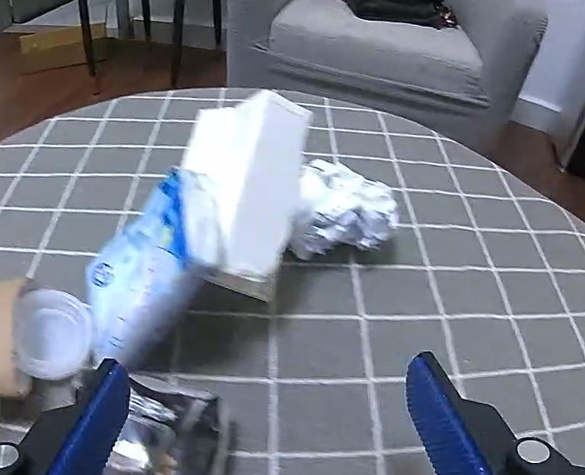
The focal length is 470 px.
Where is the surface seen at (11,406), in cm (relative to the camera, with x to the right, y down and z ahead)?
(-11.4, 7.0, 15.6)

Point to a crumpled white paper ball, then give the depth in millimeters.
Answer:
(342, 211), 212 millimeters

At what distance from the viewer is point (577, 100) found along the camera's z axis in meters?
1.254

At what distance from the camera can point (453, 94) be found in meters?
0.948

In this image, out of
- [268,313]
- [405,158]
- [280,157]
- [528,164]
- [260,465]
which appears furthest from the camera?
[528,164]

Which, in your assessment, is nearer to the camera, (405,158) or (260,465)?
(260,465)

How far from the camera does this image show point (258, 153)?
173 millimetres

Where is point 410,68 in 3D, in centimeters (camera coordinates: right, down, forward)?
(25.9, -36.4, 93.7)

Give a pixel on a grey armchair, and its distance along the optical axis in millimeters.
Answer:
[380,8], 1013 millimeters

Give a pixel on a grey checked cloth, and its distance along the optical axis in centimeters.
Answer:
(418, 301), 22.1 centimeters

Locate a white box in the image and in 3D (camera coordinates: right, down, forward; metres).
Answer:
[252,189], at (-0.015, -0.018, 0.171)

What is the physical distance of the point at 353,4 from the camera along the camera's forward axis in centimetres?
103.9

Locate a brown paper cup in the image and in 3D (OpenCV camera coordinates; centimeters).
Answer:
(27, 338), at (-11.0, 4.3, 16.8)

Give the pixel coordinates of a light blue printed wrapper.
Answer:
[148,271]

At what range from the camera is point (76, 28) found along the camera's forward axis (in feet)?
5.178

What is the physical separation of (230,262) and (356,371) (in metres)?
0.074

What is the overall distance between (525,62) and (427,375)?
95.7 centimetres

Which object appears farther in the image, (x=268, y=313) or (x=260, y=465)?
(x=268, y=313)

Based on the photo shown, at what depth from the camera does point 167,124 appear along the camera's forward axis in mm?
311

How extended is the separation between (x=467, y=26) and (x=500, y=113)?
28.0 cm

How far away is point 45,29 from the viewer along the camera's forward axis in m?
1.865

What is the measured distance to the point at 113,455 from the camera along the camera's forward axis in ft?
0.423

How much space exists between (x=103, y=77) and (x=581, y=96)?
1604mm
